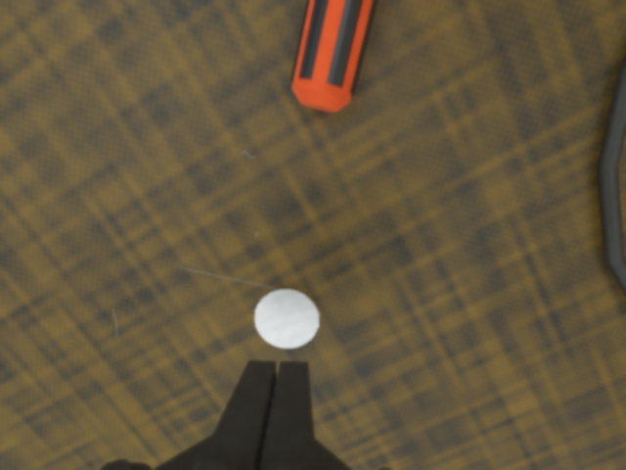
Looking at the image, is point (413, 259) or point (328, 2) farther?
point (413, 259)

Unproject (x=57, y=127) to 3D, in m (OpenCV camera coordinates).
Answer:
(-0.076, -0.032, 0.101)

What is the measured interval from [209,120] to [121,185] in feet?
0.11

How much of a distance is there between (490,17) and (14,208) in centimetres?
15.2

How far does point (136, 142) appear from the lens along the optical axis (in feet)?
0.33

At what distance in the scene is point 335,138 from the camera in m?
0.10

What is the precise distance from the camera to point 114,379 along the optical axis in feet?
0.40

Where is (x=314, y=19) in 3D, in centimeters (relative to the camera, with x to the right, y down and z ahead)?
(0.0, -5.0, 7.9)

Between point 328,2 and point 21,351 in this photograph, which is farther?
point 21,351

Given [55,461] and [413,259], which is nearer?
[413,259]

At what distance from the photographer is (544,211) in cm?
10.4

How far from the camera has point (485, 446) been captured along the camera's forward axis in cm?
12.7

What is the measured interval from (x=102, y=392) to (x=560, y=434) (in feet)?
0.56

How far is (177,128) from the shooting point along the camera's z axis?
10.0cm

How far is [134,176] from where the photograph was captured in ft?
0.34

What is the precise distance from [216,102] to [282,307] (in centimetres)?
6.7

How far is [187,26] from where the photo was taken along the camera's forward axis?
93mm
